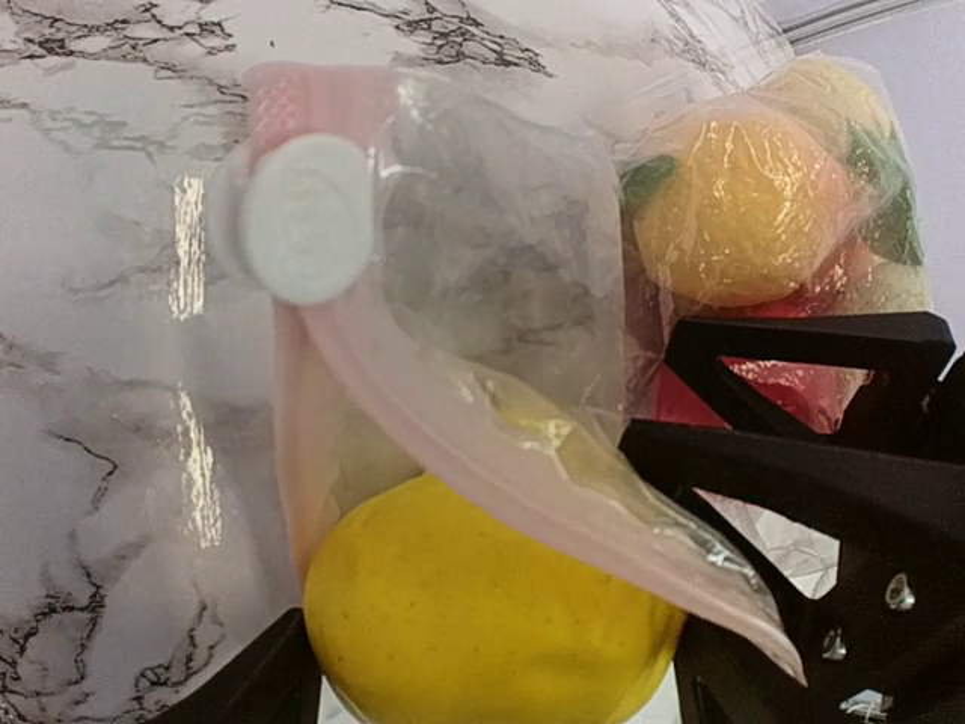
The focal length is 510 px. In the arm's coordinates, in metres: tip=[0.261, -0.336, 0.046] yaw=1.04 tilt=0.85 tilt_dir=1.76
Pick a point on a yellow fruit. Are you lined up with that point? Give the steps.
Yellow fruit: pixel (447, 619)
Spot straight below the gripper: (497, 637)
Error right in the picture ≈ -0.020 m
Error up in the picture ≈ 0.012 m
Picture right, in the arm's axes = (cos(yaw), sin(yaw)) = (cos(1.04), sin(1.04)) = (0.506, 0.862)
Picture up, in the arm's axes = (-sin(yaw), cos(yaw)) = (-0.862, 0.506)
Move = error right · picture right + error up · picture up = -0.020 · (0.506, 0.862) + 0.012 · (-0.862, 0.506) = (-0.020, -0.011) m
Goal = tip + move = (0.261, -0.336) + (-0.020, -0.011) = (0.241, -0.347) m
Length of the move = √((-0.020)² + (-0.011)²) = 0.023 m
Lined up (within 0.02 m)? 0.023 ≥ 0.02, so no
